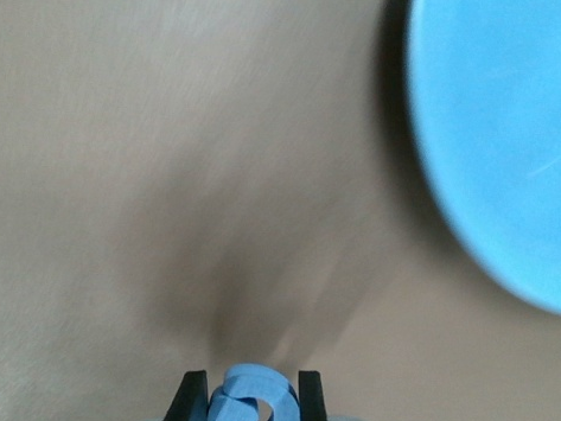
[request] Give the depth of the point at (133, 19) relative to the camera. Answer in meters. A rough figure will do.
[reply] Roughly 0.15 meters.
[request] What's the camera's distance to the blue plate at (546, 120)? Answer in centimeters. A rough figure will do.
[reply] Roughly 18 centimeters.
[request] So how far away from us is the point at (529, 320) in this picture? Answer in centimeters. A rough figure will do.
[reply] Roughly 20 centimeters.
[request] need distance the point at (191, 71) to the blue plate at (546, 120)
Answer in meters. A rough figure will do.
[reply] Roughly 0.14 meters.
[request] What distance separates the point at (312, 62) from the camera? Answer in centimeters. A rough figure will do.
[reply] Roughly 16 centimeters.
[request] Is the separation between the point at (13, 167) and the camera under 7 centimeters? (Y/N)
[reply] N.
